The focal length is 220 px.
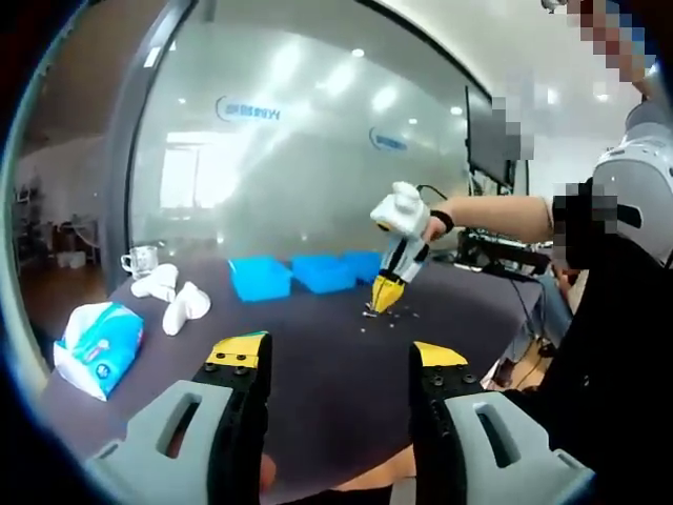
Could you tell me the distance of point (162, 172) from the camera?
0.508 m

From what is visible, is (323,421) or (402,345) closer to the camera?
(323,421)

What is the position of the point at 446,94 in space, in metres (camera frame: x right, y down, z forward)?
(0.713, -1.034, 1.159)

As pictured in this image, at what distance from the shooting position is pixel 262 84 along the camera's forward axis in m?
0.616

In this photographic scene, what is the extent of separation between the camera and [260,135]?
66.4 cm

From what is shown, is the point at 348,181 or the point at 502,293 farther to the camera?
the point at 348,181

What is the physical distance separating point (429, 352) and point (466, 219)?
329 millimetres

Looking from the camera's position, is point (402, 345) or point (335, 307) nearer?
point (402, 345)

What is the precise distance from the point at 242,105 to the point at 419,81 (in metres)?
1.020

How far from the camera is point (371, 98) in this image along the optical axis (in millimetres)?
866

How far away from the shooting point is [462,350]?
10.81 inches

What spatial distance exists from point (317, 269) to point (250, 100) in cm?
62.7

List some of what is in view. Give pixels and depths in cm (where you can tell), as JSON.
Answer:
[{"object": "loose hardware", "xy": [391, 325], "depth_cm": 36.3}, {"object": "tissue pack", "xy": [97, 348]}, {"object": "frosted glass wall", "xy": [315, 159]}, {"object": "glass mug", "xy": [138, 260]}]

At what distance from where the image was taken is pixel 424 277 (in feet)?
2.175

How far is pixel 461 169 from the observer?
1345mm

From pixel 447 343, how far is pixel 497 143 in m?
1.147

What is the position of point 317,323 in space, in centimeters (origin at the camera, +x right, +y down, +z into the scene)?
(-4.4, 13.4, 36.0)

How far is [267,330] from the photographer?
0.318 m
